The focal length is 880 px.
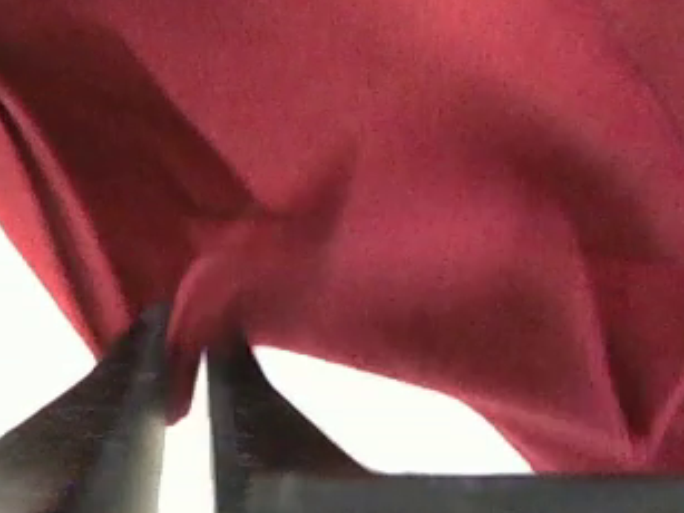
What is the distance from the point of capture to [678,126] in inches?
5.65

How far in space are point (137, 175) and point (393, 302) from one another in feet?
0.172

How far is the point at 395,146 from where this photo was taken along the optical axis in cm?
15.2

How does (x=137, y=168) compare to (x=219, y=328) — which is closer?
(x=219, y=328)

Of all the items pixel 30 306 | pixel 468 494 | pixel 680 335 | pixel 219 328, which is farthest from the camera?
pixel 30 306

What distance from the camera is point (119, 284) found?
0.157 metres

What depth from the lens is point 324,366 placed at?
0.201 meters

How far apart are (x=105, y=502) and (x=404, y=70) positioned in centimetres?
9.4

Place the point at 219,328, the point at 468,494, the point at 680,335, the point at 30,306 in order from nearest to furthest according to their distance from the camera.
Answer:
the point at 468,494 < the point at 219,328 < the point at 680,335 < the point at 30,306

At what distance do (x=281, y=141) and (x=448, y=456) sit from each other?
91mm

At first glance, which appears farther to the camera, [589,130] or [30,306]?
[30,306]

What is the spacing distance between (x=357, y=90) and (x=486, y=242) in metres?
0.034

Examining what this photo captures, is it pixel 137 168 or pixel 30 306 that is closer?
pixel 137 168

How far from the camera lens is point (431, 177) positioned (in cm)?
15.4

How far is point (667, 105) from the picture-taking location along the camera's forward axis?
0.466 ft

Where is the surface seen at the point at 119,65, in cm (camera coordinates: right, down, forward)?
(-4.0, -3.4, 15.2)

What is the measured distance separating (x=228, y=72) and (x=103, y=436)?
3.18 inches

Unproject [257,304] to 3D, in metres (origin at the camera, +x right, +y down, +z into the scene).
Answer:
(-0.016, 0.009, 0.164)

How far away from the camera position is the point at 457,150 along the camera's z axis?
0.496 feet

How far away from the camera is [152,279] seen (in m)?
0.161

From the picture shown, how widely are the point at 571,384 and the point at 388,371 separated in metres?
0.032

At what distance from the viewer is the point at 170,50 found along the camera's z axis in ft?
0.492

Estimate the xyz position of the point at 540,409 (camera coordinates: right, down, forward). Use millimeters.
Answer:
(35, 27, 166)
